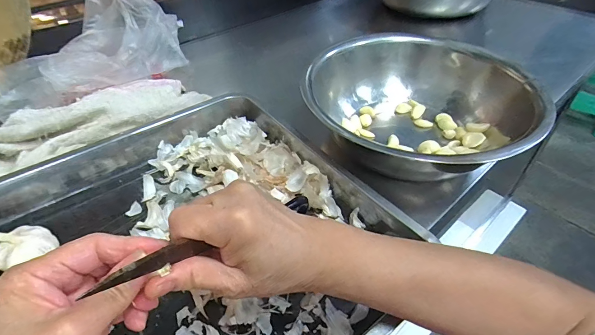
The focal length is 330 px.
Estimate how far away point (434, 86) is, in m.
0.42
